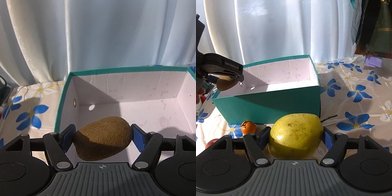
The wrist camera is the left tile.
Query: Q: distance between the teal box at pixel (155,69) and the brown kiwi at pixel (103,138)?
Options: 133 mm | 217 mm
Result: 217 mm
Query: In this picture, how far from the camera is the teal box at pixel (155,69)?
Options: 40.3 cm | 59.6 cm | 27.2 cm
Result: 27.2 cm
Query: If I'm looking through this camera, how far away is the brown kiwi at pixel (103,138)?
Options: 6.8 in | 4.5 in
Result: 4.5 in
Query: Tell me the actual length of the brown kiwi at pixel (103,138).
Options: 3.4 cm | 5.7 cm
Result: 5.7 cm
